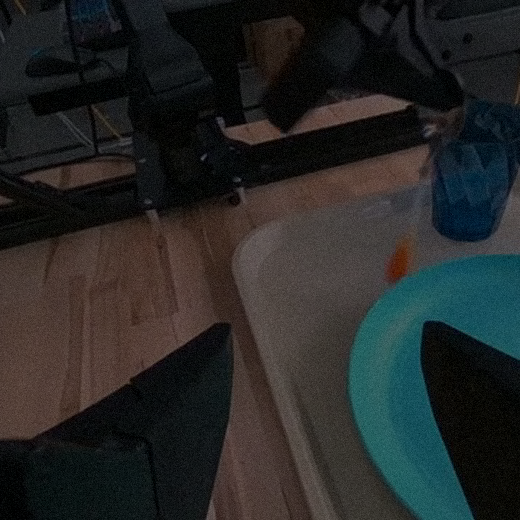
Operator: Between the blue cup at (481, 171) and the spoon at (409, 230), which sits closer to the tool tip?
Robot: blue cup
